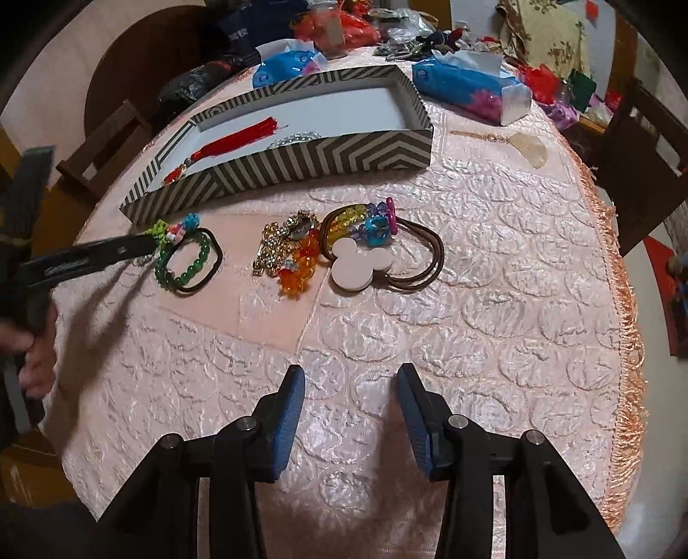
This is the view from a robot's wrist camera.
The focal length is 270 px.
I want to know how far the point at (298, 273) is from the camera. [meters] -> 0.156m
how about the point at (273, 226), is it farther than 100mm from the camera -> yes
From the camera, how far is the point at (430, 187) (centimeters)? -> 17.6cm
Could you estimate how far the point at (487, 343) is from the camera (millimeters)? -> 122mm
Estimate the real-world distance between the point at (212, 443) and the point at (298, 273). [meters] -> 0.109m
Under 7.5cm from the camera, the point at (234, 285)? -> no
